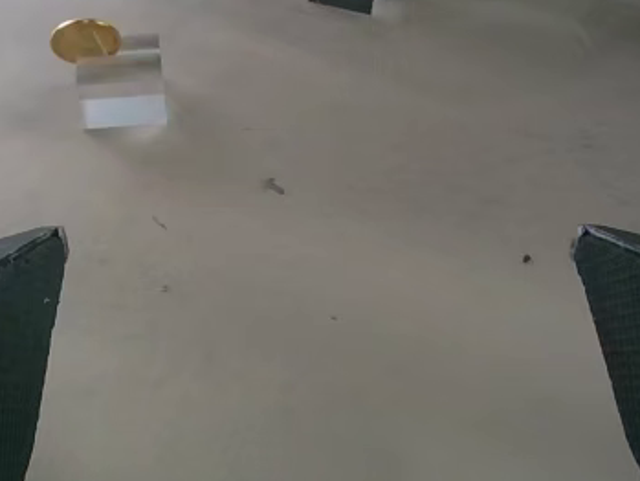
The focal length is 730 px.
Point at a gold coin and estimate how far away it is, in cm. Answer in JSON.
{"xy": [85, 37], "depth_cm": 24.4}
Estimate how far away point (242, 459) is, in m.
0.155
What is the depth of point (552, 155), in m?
0.239
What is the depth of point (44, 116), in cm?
23.9
